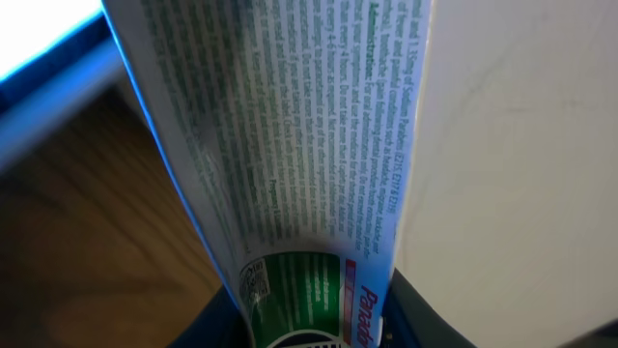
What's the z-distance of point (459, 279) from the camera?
Roughly 9.9 in

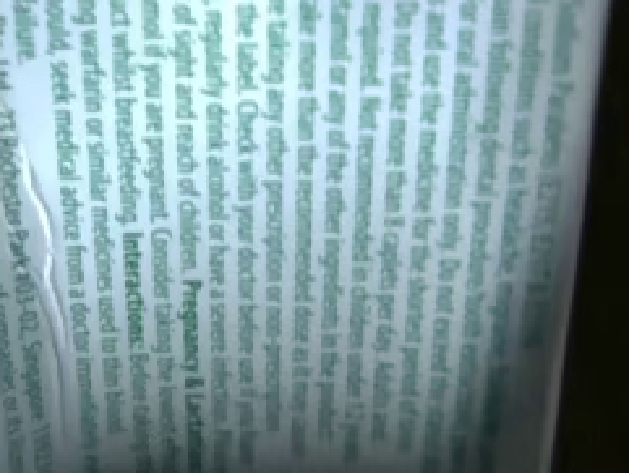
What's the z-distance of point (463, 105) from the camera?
Roughly 2.6 in

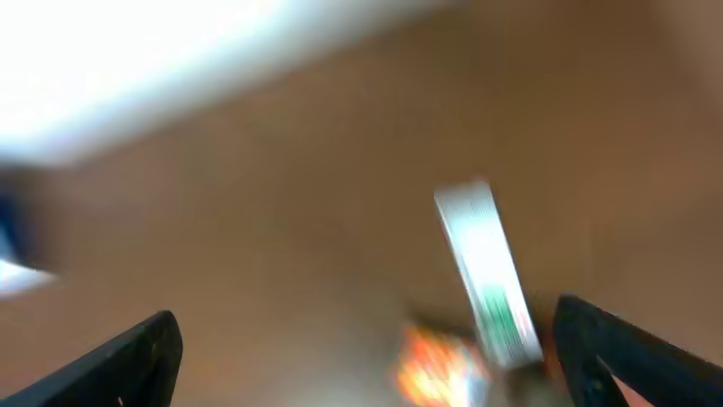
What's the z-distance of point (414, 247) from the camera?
Roughly 13.4 in

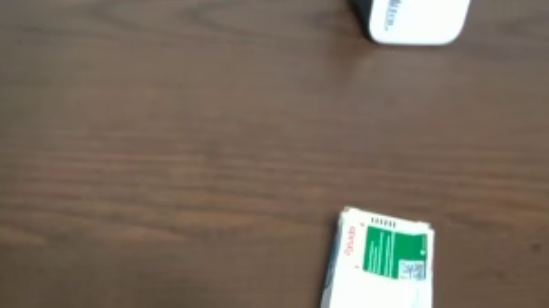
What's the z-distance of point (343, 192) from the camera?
Roughly 14.9 in

